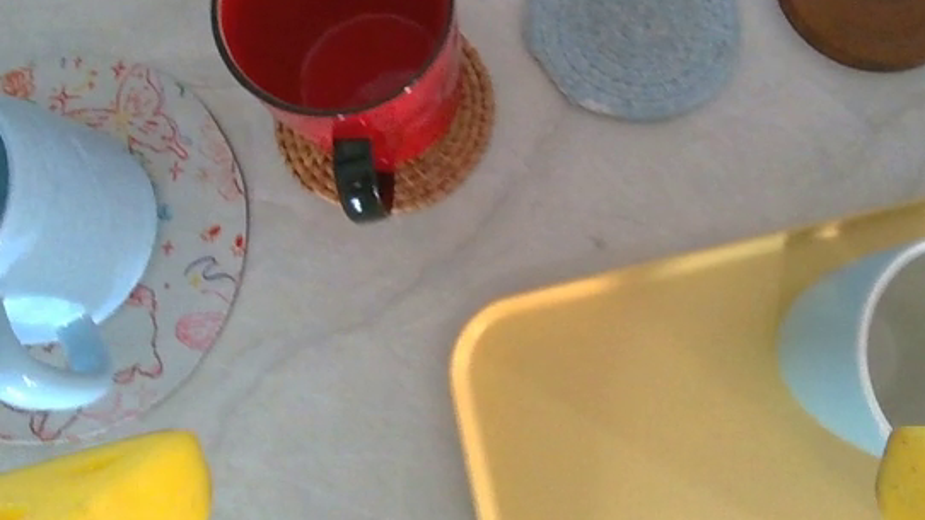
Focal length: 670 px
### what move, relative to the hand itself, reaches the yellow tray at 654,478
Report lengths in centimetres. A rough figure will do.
Relative to the jaws and in their own frame, the yellow tray is 5 centimetres to the right, 17 centimetres down and 15 centimetres forward.

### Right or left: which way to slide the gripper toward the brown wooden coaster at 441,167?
In this image, the brown wooden coaster at 441,167 sits on the gripper's left.

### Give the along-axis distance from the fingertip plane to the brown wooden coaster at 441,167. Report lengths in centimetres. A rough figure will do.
The axial distance from the jaws to the brown wooden coaster at 441,167 is 23 centimetres.

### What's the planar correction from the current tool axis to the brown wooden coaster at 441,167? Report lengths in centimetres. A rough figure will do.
The alignment correction needed for the brown wooden coaster at 441,167 in the gripper's frame is 5 centimetres to the left and 5 centimetres down.

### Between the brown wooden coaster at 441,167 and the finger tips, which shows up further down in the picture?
In the picture, the finger tips appear further down.

